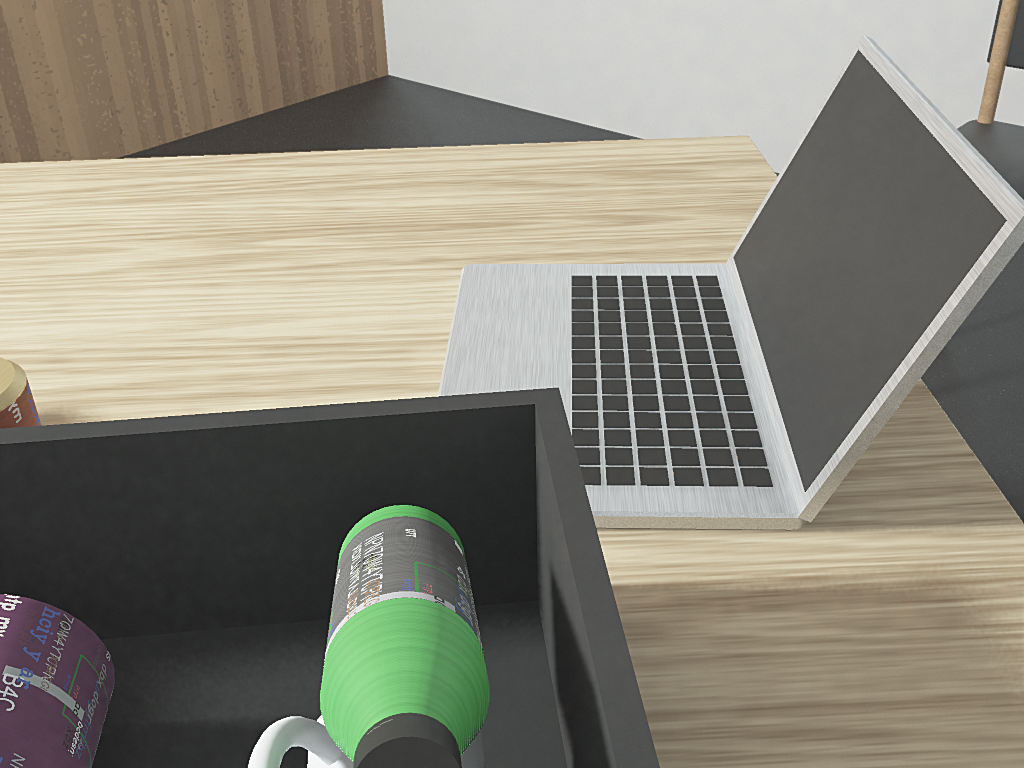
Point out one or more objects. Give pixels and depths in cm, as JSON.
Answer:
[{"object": "bottle", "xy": [403, 645], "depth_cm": 32.3}]

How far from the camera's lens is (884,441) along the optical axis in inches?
25.60

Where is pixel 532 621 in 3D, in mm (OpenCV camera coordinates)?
(10, 116, 523)

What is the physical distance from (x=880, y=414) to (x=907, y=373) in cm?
2.6

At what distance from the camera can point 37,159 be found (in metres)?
3.078

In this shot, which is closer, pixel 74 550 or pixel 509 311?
pixel 74 550

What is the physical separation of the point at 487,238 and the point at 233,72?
2.838 metres

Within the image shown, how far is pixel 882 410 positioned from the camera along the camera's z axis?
536 mm

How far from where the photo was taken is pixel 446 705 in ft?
1.021

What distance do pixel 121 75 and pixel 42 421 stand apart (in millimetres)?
2799

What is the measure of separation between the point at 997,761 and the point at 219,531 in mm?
353

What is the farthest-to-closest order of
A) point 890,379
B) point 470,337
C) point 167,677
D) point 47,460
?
point 470,337, point 890,379, point 167,677, point 47,460

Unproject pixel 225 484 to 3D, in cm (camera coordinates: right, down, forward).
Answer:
(-12.8, 4.5, 47.9)

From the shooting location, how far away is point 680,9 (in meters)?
3.032

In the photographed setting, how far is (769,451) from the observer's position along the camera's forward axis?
2.046ft

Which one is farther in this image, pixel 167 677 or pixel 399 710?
pixel 167 677

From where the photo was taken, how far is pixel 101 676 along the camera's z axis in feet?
1.426

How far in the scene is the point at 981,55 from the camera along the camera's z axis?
254.0 centimetres
